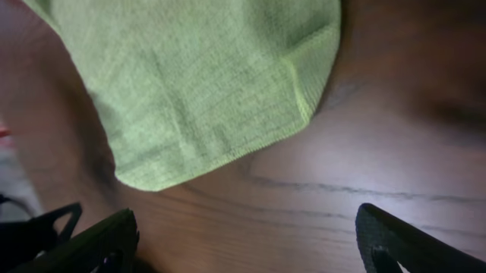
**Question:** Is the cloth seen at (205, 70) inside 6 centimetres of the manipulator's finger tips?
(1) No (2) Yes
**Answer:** 1

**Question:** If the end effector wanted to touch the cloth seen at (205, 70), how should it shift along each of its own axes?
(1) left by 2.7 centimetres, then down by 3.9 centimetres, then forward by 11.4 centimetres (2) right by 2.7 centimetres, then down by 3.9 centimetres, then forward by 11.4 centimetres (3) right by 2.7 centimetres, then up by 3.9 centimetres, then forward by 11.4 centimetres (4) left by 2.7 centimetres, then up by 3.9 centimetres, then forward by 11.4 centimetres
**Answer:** 4

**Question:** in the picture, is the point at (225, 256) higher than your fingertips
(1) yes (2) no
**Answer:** 2

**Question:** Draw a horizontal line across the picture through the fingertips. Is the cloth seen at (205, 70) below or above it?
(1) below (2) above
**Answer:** 2

